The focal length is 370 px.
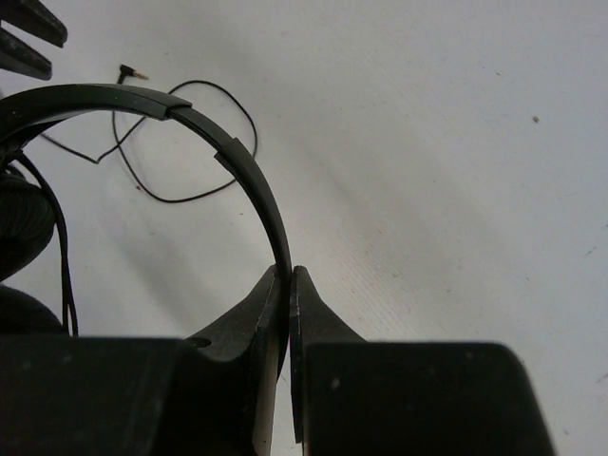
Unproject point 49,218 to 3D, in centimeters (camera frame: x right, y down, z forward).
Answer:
(-10.7, -0.7, 15.5)

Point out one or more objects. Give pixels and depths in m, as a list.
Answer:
- headband (242, 157): 0.117 m
- plug (126, 68): 0.363 m

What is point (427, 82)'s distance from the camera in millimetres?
352

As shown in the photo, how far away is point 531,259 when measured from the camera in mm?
321

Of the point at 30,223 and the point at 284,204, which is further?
the point at 284,204

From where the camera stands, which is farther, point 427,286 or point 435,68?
point 435,68

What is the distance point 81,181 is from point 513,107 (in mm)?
412

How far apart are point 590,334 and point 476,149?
18.4cm

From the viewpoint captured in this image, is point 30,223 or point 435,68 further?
point 435,68

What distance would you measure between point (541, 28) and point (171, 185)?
1.270 ft

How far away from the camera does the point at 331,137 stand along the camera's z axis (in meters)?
0.346

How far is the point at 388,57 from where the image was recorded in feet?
1.176

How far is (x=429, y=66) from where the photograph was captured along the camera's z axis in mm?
355

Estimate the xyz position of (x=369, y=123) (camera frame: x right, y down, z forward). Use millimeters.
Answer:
(61, -102, 347)

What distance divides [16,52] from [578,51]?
1.447ft

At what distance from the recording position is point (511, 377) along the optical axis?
34mm

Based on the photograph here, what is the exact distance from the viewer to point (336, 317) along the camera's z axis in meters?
0.094

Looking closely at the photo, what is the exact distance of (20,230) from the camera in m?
0.143
